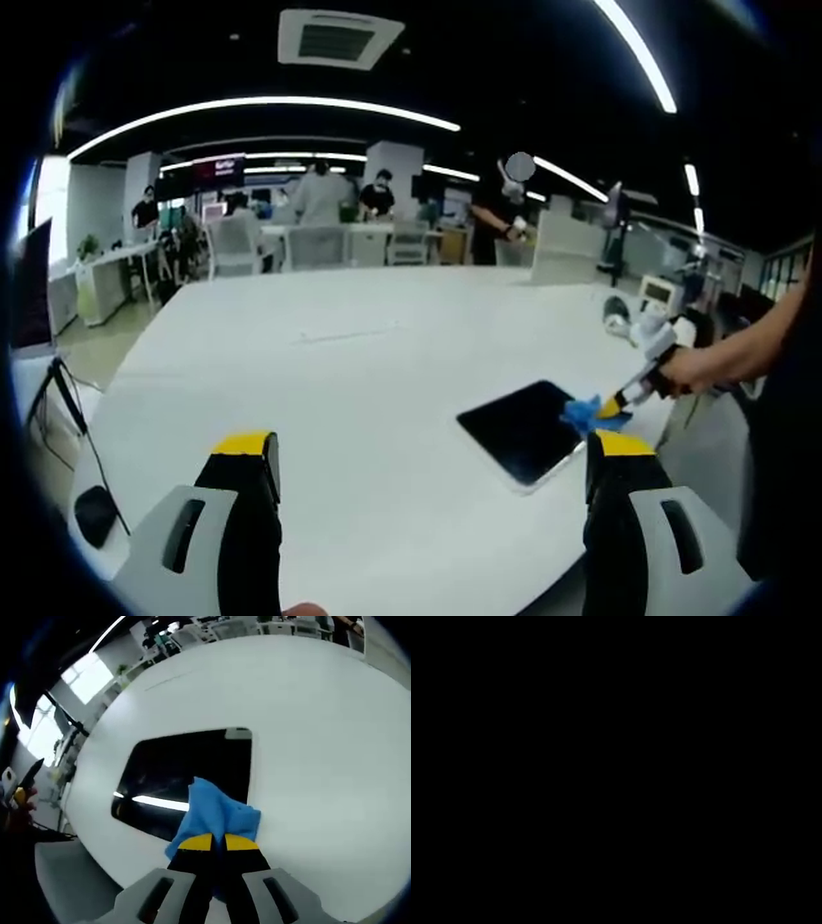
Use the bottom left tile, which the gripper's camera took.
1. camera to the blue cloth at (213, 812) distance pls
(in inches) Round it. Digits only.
5
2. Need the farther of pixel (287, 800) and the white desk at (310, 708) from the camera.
white desk at (310, 708)
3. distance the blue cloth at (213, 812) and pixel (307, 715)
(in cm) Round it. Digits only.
19
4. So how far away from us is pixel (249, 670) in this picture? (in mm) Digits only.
272
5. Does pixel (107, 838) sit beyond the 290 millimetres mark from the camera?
No
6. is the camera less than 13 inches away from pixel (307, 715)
Yes
